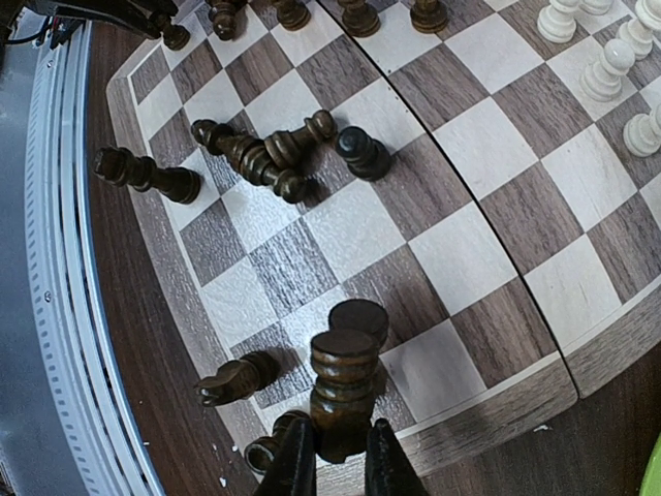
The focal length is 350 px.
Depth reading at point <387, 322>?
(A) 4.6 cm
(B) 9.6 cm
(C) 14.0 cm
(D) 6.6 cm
(B)

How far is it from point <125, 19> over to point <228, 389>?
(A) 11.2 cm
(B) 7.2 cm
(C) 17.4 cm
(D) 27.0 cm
(C)

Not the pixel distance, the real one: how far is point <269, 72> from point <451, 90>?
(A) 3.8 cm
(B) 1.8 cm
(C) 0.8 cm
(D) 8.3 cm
(D)

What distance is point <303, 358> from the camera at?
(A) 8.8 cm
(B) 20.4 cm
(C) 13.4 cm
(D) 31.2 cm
(C)

